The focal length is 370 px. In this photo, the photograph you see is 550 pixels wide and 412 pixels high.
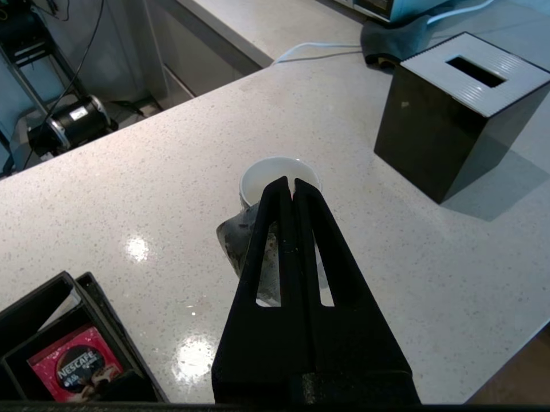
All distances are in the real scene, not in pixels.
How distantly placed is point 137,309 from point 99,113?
38.78 inches

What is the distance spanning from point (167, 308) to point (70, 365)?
116mm

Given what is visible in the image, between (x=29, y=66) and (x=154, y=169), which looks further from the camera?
(x=29, y=66)

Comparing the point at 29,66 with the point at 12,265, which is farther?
the point at 29,66

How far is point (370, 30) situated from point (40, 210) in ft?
2.207

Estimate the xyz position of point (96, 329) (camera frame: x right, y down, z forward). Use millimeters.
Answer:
(-176, 122, 356)

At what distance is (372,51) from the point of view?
27.97 inches

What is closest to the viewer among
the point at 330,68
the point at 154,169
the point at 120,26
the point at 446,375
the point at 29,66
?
the point at 446,375

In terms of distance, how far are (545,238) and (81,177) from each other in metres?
0.657

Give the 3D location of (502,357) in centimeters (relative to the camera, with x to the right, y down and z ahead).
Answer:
(24.3, 16.2, 40.2)

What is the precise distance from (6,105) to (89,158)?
1.206m

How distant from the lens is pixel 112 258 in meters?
0.470

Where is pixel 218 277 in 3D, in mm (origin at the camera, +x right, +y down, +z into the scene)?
(-70, 89, 457)

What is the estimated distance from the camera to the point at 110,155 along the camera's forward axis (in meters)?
0.578

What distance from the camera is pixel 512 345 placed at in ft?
1.344

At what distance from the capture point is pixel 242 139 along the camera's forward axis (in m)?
0.603

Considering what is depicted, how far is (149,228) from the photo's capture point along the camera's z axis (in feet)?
1.640

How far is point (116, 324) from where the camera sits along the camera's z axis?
0.413 m

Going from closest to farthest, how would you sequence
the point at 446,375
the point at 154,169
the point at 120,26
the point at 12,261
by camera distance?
the point at 446,375 → the point at 12,261 → the point at 154,169 → the point at 120,26

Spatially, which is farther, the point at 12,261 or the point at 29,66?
the point at 29,66

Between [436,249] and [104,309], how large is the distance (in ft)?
1.360

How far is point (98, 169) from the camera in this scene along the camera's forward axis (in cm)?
56.1

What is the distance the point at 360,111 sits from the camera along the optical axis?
2.112 feet
